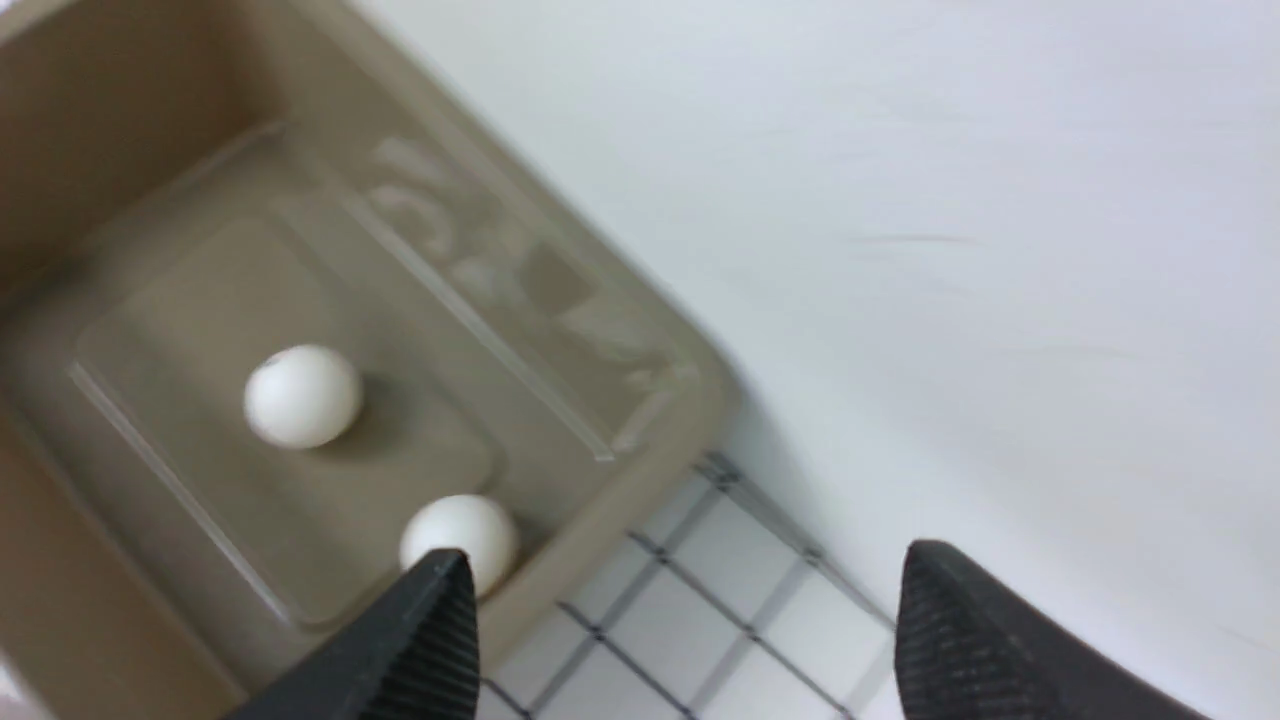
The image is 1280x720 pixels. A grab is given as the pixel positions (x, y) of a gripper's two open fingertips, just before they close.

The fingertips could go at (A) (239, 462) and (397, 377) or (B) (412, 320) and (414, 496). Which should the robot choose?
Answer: A

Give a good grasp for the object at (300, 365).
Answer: [[250, 459], [376, 361]]

